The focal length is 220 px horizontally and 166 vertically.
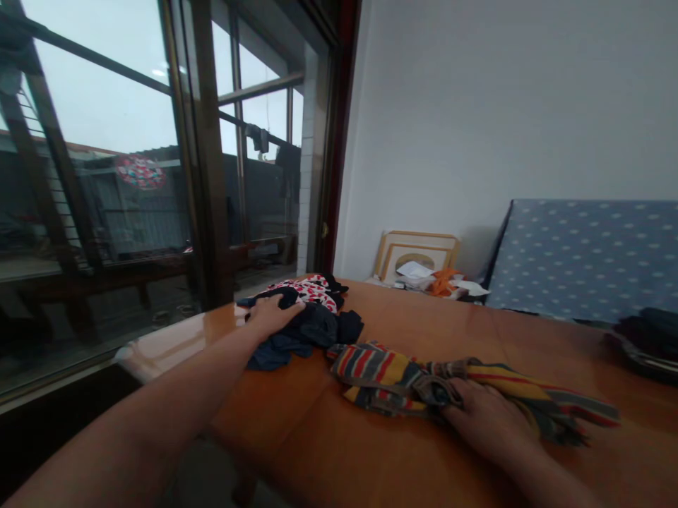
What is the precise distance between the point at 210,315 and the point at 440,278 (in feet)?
4.103

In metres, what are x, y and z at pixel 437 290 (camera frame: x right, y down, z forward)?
(0.554, 0.281, 1.331)

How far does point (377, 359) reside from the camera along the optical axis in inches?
15.78

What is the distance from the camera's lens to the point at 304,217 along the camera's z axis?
5.311 ft

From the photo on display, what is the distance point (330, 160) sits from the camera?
1398 millimetres

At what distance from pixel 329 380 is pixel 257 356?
5.91 inches

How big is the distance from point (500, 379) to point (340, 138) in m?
1.576

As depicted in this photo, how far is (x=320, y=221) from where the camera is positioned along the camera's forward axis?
1521mm

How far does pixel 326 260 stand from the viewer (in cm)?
162.4

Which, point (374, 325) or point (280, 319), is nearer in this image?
point (280, 319)

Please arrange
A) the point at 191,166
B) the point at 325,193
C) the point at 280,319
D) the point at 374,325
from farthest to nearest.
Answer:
1. the point at 325,193
2. the point at 191,166
3. the point at 374,325
4. the point at 280,319

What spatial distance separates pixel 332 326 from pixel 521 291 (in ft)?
3.985

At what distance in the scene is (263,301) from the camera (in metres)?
0.463

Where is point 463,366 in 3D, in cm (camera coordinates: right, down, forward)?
(21.4, 26.0, 40.5)

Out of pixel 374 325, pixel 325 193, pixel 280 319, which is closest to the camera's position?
pixel 280 319

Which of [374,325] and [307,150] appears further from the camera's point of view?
[307,150]

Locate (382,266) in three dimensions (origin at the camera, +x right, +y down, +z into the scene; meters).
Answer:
(0.322, 0.127, 1.719)

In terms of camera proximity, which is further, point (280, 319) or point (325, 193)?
point (325, 193)

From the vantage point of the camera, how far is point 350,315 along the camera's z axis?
649 millimetres

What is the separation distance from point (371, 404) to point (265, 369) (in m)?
0.203

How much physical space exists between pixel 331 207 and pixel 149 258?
1.109 metres

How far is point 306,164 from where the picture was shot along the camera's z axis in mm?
1492

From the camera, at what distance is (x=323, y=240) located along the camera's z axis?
1.563m
